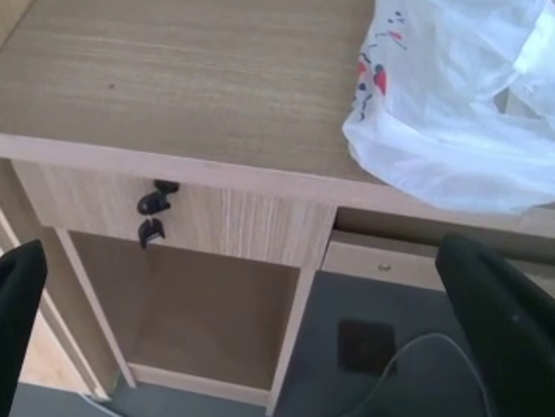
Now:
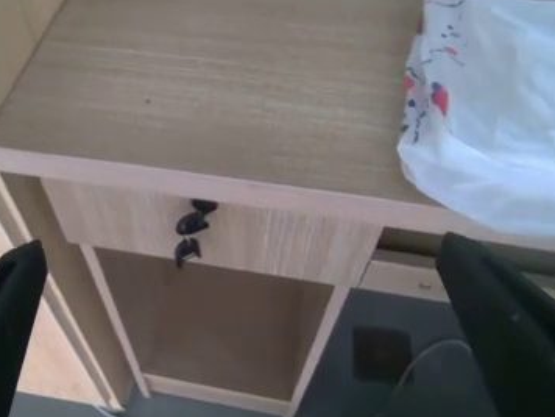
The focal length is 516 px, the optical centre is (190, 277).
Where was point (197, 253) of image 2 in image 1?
[161, 234]
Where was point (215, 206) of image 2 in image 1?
[177, 187]
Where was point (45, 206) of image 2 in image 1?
[18, 189]
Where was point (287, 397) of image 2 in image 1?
[268, 386]
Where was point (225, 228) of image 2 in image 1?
[188, 209]
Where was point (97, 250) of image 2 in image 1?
[71, 234]
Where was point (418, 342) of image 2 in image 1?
[402, 335]
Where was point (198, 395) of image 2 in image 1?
[182, 385]
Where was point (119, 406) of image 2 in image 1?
[105, 395]
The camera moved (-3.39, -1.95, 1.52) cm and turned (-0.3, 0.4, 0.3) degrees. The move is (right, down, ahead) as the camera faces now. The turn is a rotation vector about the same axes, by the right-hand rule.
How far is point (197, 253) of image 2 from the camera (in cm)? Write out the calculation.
In image 1: (161, 234)
Lens distortion: small
With the camera's turn undone = (161, 234) rotated by (0.3, -0.4, -0.3) degrees = (157, 231)
Disparity in x = 157 − 197 = -40 px
Pixels from centre = 157 − 190 = -33 px
Depth = (focal length × move right − pixels from centre × move ahead) ÷ disparity = (516 × (-3.39) − (-33) × 1.52) ÷ (-40) = (-1749.24 − (-50.16)) ÷ (-40) = -1699.08 ÷ (-40) = 42.5 cm
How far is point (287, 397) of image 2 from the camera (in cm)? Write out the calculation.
In image 1: (268, 386)
Lens distortion: small
With the camera's turn undone = (268, 386) rotated by (0.3, -0.4, -0.3) degrees = (265, 383)
Disparity in x = 265 − 287 = -22 px
Pixels from centre = 265 − 190 = 75 px
Depth = (focal length × move right − pixels from centre × move ahead) ÷ disparity = (516 × (-3.39) − 75 × 1.52) ÷ (-22) = (-1749.24 − 114) ÷ (-22) = -1863.24 ÷ (-22) = 84.7 cm
